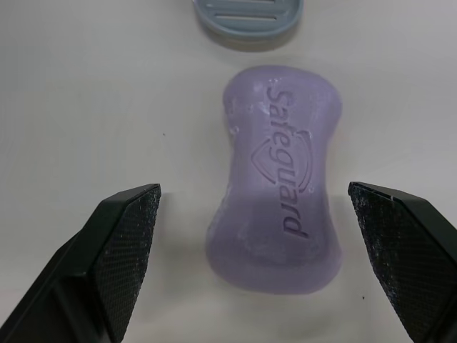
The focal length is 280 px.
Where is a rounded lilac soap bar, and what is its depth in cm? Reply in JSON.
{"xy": [272, 241], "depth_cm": 9.1}
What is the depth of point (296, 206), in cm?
9.4
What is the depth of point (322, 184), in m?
0.103
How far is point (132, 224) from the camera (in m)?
0.075
